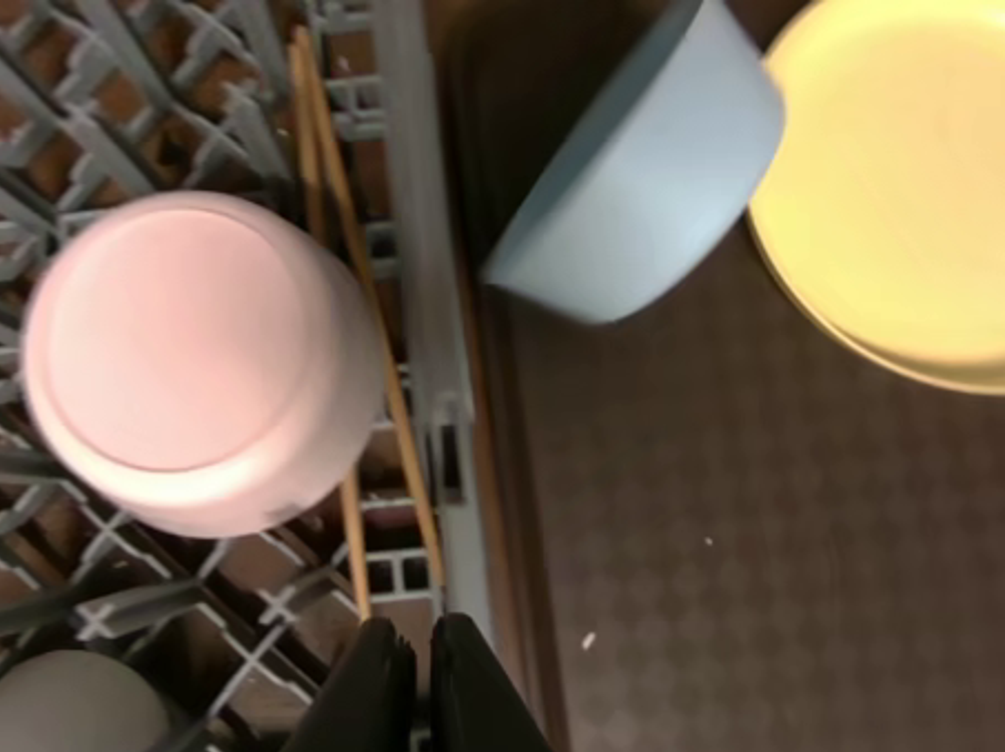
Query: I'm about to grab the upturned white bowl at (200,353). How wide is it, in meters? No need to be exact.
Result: 0.11 m.
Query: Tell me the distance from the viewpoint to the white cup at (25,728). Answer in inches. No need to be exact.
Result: 9 in.
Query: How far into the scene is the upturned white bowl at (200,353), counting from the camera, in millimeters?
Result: 205 mm.
